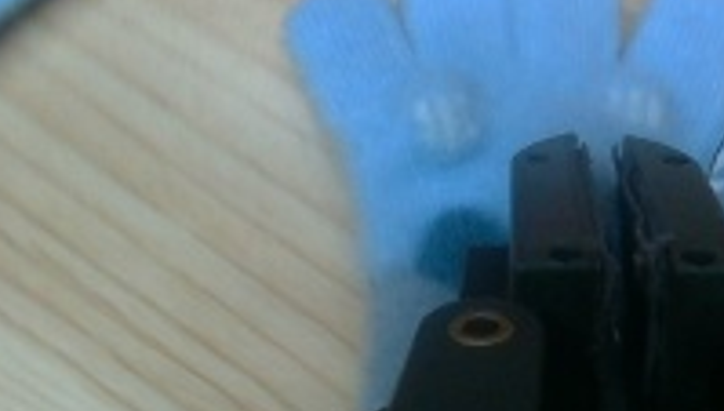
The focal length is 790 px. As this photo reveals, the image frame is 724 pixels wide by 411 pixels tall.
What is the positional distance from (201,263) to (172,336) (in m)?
0.012

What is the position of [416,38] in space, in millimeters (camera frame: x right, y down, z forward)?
(9, -27, 128)

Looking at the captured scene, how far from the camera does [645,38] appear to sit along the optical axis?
11.7cm

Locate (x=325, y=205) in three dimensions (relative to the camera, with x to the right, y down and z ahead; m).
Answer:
(-0.005, 0.000, 0.129)

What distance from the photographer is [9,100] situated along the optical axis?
14.7 cm

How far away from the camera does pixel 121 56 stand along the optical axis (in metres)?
0.147

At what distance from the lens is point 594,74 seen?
4.47 inches

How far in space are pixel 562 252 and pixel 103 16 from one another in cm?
10.7

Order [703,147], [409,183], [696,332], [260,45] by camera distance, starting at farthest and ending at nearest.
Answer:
[260,45]
[409,183]
[703,147]
[696,332]

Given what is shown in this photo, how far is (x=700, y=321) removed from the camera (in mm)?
68

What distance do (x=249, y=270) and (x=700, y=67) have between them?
75 mm

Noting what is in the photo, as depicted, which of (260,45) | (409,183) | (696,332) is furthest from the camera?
(260,45)

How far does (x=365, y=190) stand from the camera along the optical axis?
0.126 m

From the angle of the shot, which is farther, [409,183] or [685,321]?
[409,183]

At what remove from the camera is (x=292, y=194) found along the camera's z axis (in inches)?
5.14

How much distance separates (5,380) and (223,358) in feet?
0.101

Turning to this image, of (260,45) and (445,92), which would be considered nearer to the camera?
(445,92)

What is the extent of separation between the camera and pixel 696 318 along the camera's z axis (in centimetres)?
6.8

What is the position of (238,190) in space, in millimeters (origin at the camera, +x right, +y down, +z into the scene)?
(-19, -2, 132)

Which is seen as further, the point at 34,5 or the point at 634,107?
the point at 34,5

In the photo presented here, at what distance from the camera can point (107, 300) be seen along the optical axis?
5.04 inches
